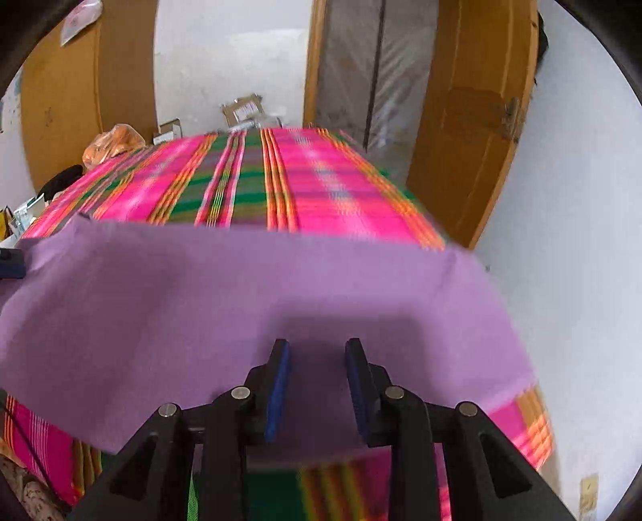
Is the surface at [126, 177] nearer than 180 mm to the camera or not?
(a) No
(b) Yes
a

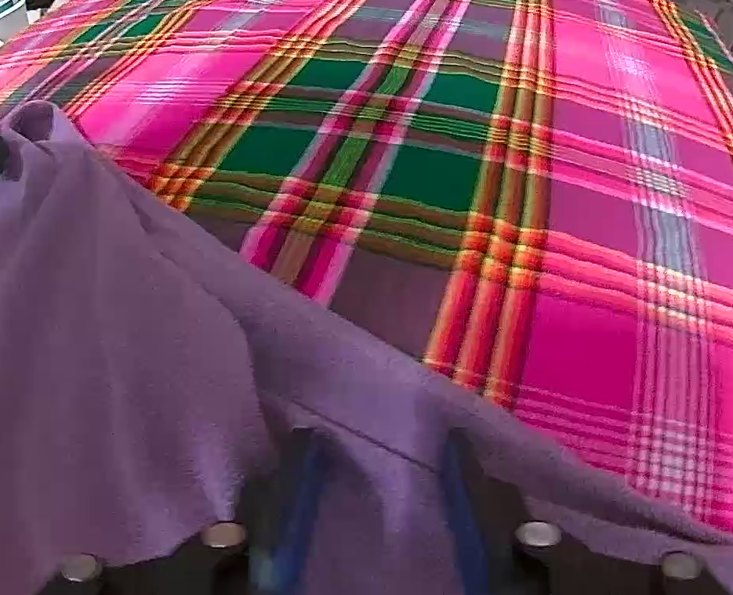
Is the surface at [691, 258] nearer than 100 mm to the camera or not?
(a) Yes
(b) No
b

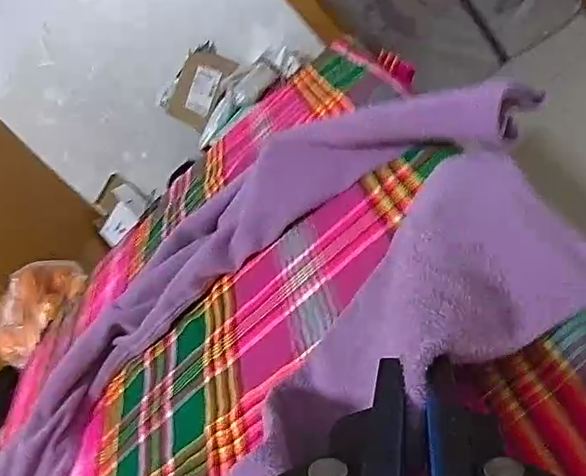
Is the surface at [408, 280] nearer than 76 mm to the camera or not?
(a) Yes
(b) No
b

